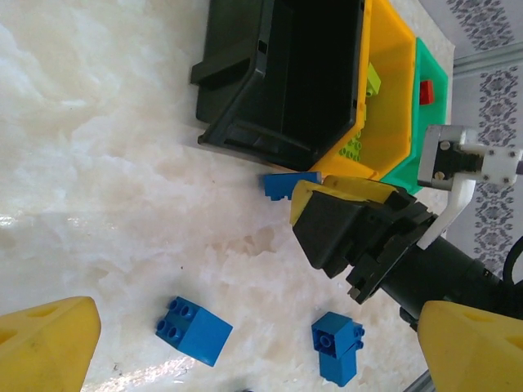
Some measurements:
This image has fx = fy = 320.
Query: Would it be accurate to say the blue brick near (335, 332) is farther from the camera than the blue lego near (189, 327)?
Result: Yes.
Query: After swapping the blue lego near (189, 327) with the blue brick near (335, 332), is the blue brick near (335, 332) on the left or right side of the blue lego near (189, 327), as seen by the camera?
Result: Left.
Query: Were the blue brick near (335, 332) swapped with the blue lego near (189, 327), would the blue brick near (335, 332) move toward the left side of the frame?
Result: Yes.
